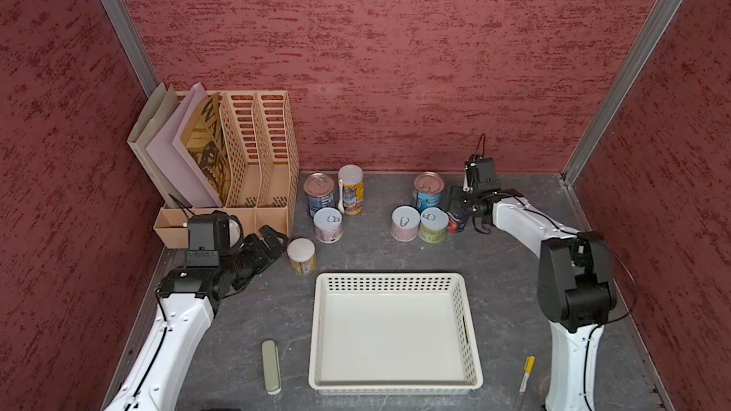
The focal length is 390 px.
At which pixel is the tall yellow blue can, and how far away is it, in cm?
(351, 180), 103.1 cm
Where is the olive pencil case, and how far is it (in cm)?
(270, 357), 84.0 cm
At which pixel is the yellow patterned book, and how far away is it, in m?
(209, 161), 1.012 m
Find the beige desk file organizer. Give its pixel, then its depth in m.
(262, 125), 1.119 m
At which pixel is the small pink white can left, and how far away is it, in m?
(328, 221), 1.042 m
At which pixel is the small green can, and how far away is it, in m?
(433, 221), 1.045 m
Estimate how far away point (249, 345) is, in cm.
89.0
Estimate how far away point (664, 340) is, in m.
0.882
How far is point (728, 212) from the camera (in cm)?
73.1
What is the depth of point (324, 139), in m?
1.176
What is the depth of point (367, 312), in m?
0.944
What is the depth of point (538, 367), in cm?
86.7
